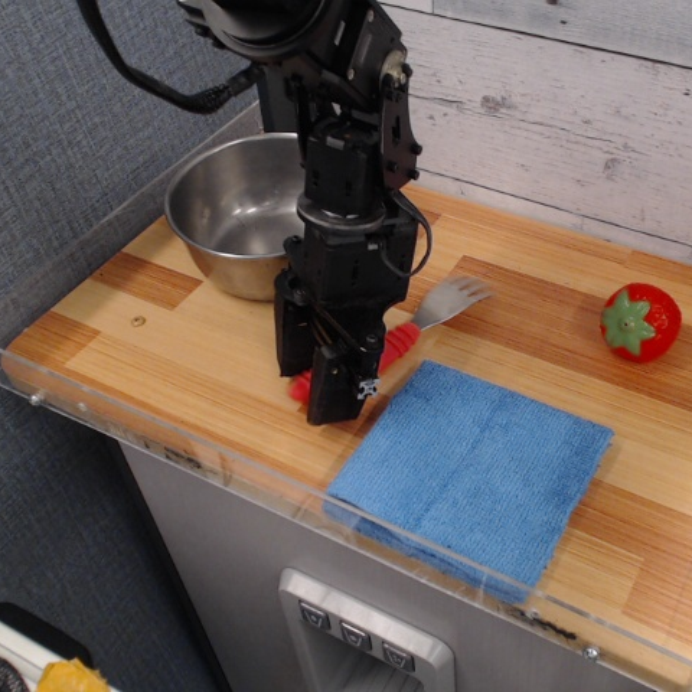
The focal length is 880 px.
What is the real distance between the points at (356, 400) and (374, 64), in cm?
16.9
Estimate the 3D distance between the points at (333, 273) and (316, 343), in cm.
7.7
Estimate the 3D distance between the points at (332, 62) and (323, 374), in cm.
14.8
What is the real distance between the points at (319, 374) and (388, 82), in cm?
13.9
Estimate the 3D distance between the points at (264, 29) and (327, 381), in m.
0.174
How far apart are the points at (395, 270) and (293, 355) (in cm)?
8.5
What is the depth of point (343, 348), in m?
0.404
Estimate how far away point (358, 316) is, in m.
0.405
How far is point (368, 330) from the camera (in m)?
0.397
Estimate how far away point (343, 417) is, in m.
0.438
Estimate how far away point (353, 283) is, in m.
0.408
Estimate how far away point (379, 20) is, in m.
0.325
